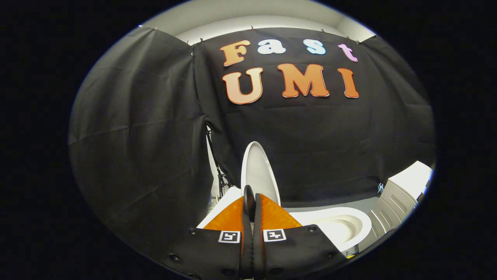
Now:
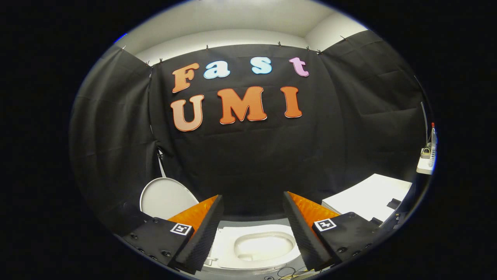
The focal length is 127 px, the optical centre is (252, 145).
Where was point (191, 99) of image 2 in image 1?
[247, 72]
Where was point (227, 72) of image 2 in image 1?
[283, 49]
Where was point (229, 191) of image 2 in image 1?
[284, 172]
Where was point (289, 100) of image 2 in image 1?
[346, 81]
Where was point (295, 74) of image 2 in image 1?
[346, 59]
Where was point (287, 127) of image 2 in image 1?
[347, 107]
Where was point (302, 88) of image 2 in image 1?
[355, 71]
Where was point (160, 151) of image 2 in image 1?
[208, 127]
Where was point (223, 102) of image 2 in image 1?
[285, 75]
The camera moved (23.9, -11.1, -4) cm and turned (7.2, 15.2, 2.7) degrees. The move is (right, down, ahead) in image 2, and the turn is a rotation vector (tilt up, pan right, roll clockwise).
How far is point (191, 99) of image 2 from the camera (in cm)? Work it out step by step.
Match in image 1: (247, 72)
Lens distortion: too large to triangulate
Estimated depth ~ 102.3 cm
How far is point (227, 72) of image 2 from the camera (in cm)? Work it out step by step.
Match in image 1: (283, 49)
Lens distortion: too large to triangulate
Estimated depth ~ 101.9 cm
